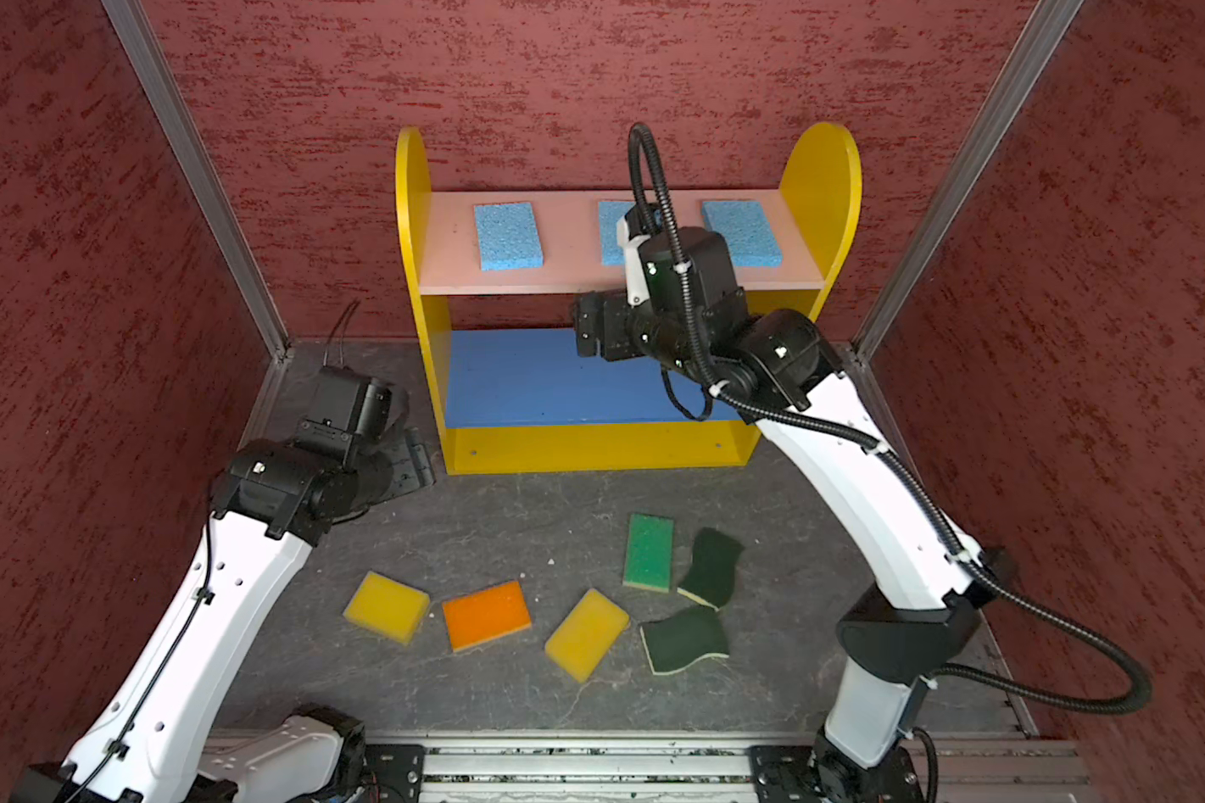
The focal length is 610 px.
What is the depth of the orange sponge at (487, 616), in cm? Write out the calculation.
Endpoints: (445, 627), (529, 604)
True span ≈ 12.3 cm
Span in the image = √((529 - 445)² + (627 - 604)²) = 87 px
Distance from the camera = focal length · true span / span in the image = 610 · 12.3 / 87 = 86.2 cm
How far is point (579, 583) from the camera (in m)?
0.923
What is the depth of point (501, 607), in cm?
88.5
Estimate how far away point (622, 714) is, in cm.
81.3
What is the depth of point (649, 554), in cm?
93.4
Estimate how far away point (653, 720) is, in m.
0.808
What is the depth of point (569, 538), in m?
0.972
